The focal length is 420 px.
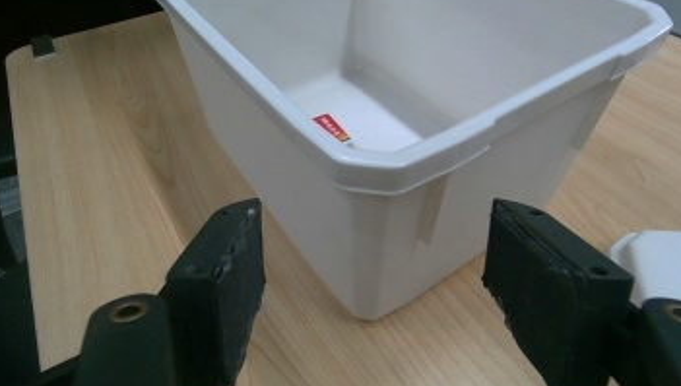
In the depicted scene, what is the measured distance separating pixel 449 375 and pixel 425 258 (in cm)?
6.2

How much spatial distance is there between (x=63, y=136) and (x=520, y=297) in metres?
0.385

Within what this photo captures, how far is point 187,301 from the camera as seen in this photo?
6.9 centimetres

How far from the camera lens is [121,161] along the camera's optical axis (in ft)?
1.076

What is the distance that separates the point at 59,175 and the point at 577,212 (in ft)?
1.230

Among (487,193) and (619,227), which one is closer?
(487,193)

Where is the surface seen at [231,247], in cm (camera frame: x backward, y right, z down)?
(-7.9, -2.0, 1.0)

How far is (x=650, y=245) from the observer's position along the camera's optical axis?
22.5 cm

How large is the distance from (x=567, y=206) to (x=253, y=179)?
211mm

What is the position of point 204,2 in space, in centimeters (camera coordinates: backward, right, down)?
(-29.3, -9.4, -13.1)

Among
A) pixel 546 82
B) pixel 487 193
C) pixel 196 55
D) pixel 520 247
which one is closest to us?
pixel 520 247

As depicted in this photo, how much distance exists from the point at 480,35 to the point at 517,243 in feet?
0.752

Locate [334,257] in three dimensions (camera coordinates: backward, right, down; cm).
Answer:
(-20.2, -0.3, 3.1)

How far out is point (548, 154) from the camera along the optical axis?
0.207 metres

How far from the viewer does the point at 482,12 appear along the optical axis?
26.9 centimetres

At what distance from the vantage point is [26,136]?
0.354 m

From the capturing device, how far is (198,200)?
11.67 inches

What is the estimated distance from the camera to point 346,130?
34.2 centimetres

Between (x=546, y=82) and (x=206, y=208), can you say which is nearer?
(x=546, y=82)

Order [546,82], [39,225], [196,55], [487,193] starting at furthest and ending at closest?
[39,225], [196,55], [487,193], [546,82]

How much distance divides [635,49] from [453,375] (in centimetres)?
16.7

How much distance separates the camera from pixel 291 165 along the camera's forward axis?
19.3cm
